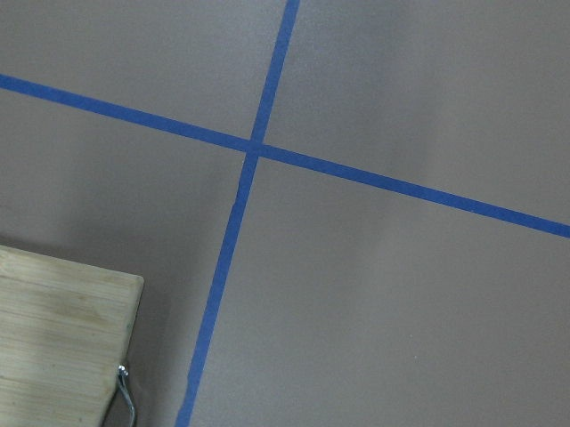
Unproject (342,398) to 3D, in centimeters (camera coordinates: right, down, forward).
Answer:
(4.4, 14.5, 32.2)

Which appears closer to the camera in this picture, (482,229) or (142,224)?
(142,224)

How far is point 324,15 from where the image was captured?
332 mm

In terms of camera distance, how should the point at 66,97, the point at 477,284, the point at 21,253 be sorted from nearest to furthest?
the point at 21,253, the point at 66,97, the point at 477,284

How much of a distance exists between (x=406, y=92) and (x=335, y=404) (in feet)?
0.84

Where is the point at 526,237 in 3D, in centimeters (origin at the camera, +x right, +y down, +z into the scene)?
(19.9, 2.1, 34.1)

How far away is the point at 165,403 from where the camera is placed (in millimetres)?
308

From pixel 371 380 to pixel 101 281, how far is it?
0.22 m

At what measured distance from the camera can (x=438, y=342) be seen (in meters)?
0.33

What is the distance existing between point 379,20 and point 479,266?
21.7cm

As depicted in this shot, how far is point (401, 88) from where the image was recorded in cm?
33.5

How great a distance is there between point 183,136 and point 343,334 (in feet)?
0.65

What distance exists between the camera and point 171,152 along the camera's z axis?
0.32 meters

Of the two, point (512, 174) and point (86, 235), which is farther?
point (512, 174)

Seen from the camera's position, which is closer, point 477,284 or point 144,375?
point 144,375

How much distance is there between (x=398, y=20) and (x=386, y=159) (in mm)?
115

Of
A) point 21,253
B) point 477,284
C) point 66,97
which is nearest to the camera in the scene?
point 21,253

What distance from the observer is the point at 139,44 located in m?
0.32

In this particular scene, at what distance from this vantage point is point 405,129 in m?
0.33

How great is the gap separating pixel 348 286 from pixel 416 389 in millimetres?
99

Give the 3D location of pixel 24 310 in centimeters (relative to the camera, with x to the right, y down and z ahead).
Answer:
(-18.2, 6.9, 28.5)

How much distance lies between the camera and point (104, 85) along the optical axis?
31.3 cm

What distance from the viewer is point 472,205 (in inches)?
13.26
